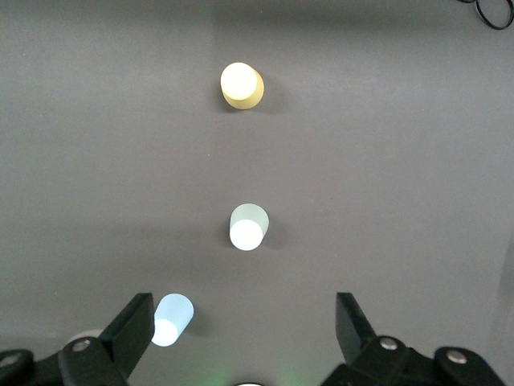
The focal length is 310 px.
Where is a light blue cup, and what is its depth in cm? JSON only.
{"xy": [173, 320], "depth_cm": 58.5}
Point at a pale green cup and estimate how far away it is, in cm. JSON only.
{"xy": [248, 227], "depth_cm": 52.7}
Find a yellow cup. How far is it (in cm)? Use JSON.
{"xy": [242, 85], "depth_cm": 48.1}
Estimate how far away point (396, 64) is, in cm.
55.1
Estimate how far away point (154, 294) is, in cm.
65.6
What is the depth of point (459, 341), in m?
0.65
